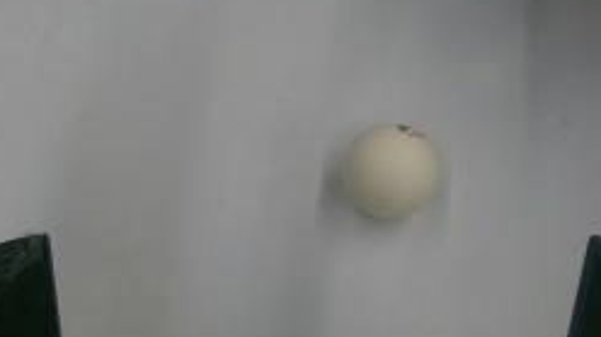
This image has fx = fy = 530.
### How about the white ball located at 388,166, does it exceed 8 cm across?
no

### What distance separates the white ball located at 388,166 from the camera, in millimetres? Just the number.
207

